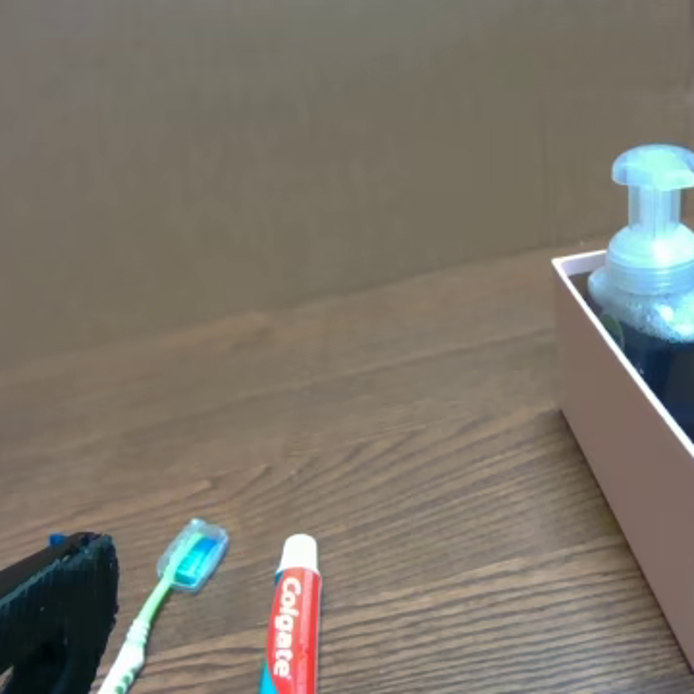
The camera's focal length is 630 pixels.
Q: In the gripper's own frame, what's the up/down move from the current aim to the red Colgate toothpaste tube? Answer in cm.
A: down by 15.6
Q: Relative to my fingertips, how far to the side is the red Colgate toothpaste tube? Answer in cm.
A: left by 5.2
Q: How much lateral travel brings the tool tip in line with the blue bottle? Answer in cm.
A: right by 10.8
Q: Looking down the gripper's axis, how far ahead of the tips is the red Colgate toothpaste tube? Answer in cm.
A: 10.2
